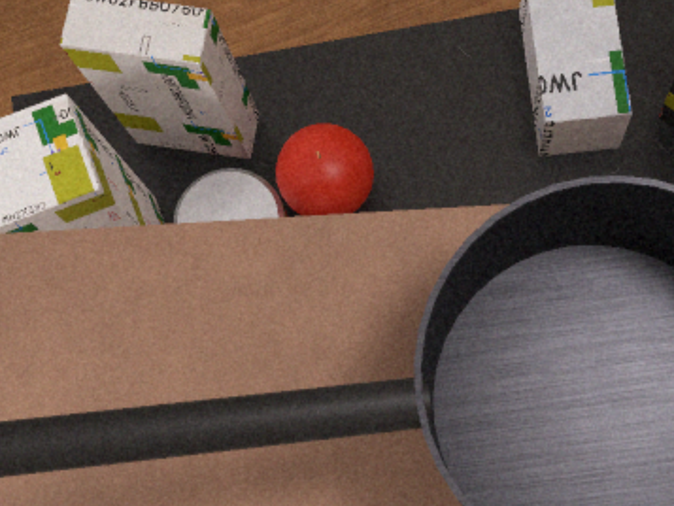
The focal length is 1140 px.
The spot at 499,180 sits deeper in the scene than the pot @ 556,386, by 36 cm.
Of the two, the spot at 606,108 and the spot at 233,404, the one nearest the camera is the spot at 233,404.
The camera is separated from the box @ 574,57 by 85 cm.
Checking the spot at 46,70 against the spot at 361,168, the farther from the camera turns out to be the spot at 46,70.
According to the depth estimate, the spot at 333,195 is 86 cm from the camera.
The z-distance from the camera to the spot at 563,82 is 85 cm.
